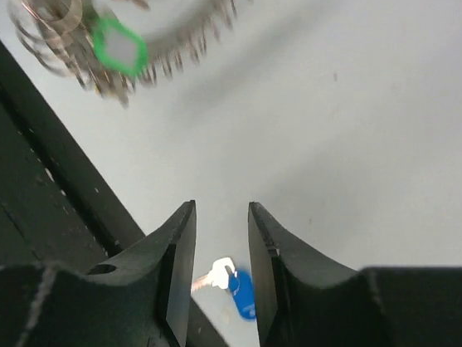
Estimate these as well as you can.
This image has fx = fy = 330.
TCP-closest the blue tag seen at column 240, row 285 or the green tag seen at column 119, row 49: The green tag.
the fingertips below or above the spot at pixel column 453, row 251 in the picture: Above.
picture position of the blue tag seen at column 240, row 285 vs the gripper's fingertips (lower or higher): Lower.
